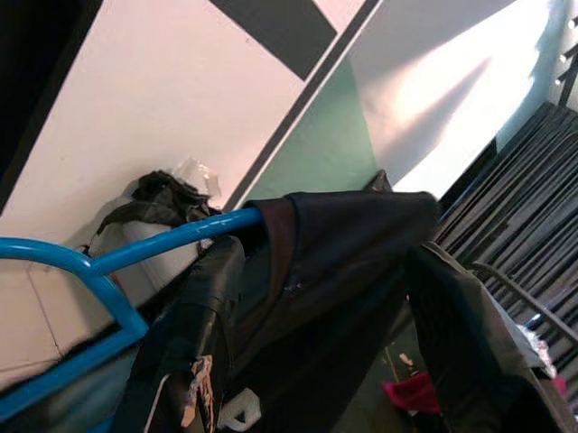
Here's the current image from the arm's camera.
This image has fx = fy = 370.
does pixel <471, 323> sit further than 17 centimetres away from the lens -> Nope.
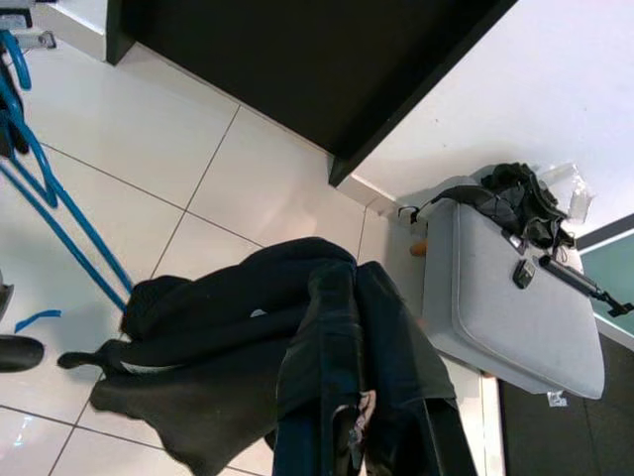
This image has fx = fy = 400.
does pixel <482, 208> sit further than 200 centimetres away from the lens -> Nope.
